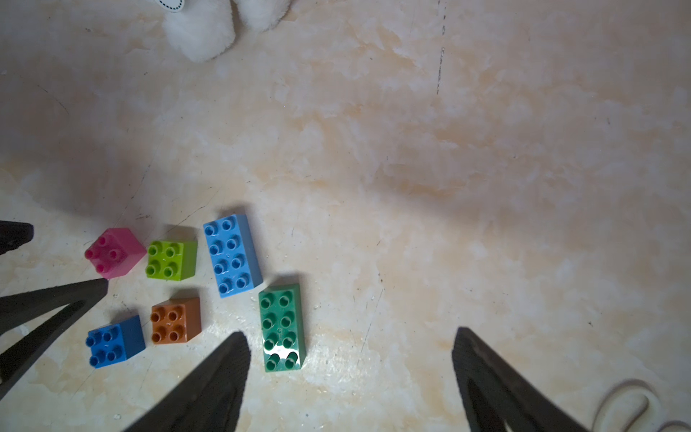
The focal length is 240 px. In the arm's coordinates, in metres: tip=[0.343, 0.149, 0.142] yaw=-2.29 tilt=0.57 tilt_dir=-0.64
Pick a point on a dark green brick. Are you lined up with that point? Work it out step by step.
Dark green brick: at (283, 327)
Where the gripper would land: (355, 286)
Offset right in the picture ≈ -0.061 m
Offset up in the picture ≈ -0.029 m
Picture right, in the arm's axes = (cos(yaw), sin(yaw)) = (cos(-2.29), sin(-2.29)) = (-0.659, -0.752)
Picture up, in the arm's axes = (-sin(yaw), cos(yaw)) = (0.752, -0.659)
Move = offset right × picture right + offset up × picture up = -0.061 × (-0.659, -0.752) + (-0.029) × (0.752, -0.659) = (0.018, 0.065) m
Target = tip + move = (0.343, 0.149) + (0.018, 0.065) = (0.361, 0.214) m
Distance to move = √(0.018² + 0.065²) = 0.067 m
Lined up (within 0.02 m)? 0.067 ≥ 0.02, so no
